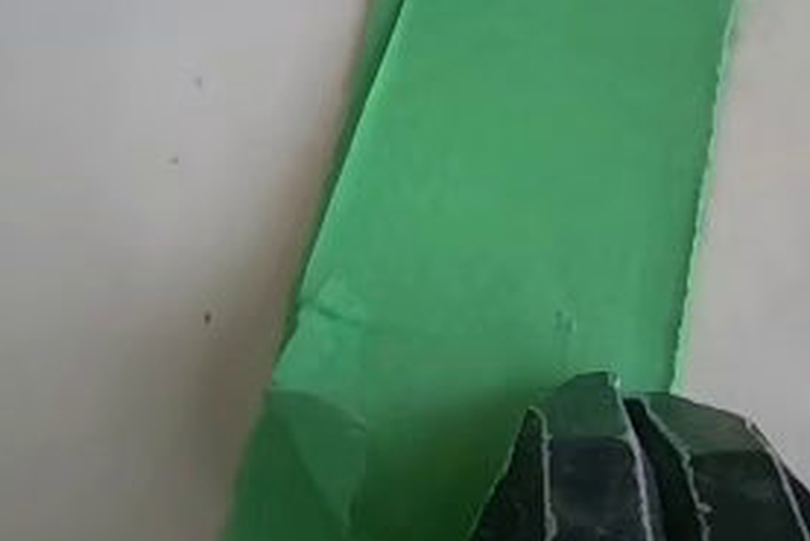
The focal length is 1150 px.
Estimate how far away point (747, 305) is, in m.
0.106
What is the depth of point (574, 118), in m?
0.113
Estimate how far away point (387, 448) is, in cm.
10.0
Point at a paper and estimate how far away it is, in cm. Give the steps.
Pixel: (504, 241)
Edges: (357, 86), (703, 184)
Span in the image = √((703 - 357)² + (184 - 86)²) = 360 px
Actual span ≈ 3.6 cm
Distance from the camera = focal length · actual span / span in the image = 1150 · 3.6 / 360 = 11.5 cm
